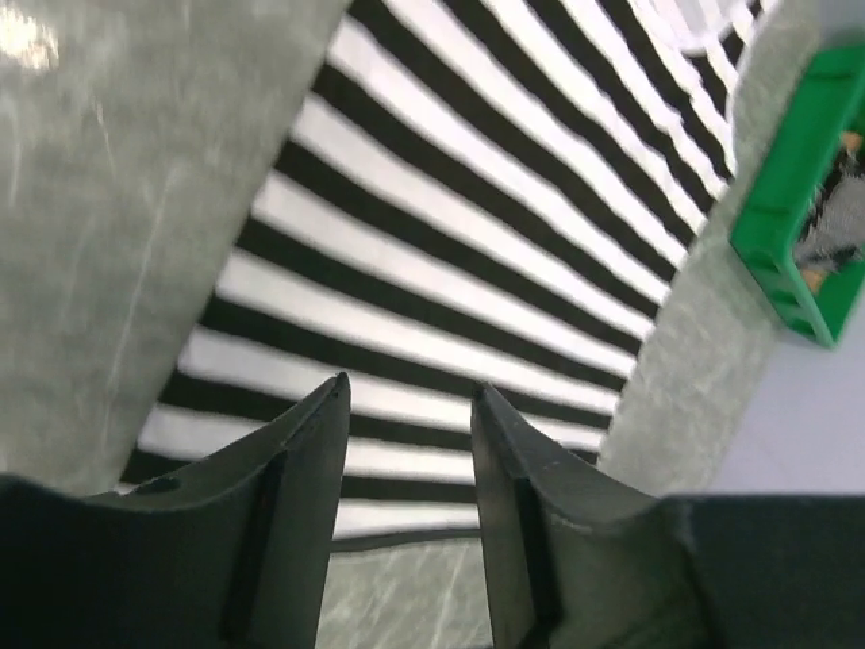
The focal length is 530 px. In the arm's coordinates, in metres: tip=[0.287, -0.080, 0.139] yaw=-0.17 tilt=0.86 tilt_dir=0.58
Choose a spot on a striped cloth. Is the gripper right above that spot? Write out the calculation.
Striped cloth: pixel (496, 179)
Spot straight below the gripper: (238, 293)
Error right in the image ≈ 0.162 m
Error up in the image ≈ 0.046 m
Image right, in the arm's axes = (cos(yaw), sin(yaw)) = (cos(-0.17), sin(-0.17)) = (0.986, -0.169)
Image up, in the arm's axes = (-sin(yaw), cos(yaw)) = (0.169, 0.986)
Move = error right * image right + error up * image up = 0.162 * (0.986, -0.169) + 0.046 * (0.169, 0.986) = (0.168, 0.018) m
Goal = tip + move = (0.287, -0.080) + (0.168, 0.018) = (0.455, -0.062) m
Length of the move = sqrt(0.168^2 + 0.018^2) = 0.169 m
Lined up (within 0.02 m)? 0.169 >= 0.02, so no
